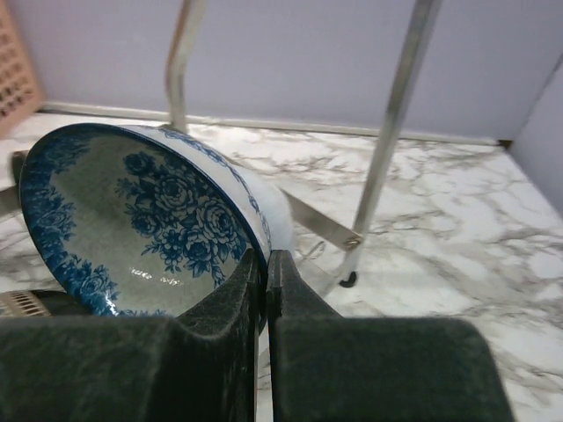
Q: How far off is pixel (490,205) from pixel (63,199), in metres? Reply in plain English.
A: Around 0.505 metres.
Q: Is pixel (98,166) nearer than 0.08 metres to the camera or not? (yes/no)
A: no
Q: How far away does pixel (63,199) sit from the point where this was shot, in metres? Reply in plain English.
A: Depth: 0.160 metres.
Q: So how far away from us is pixel (417,141) in this picture, in metres? Reply in plain English.
A: Looks like 0.594 metres.
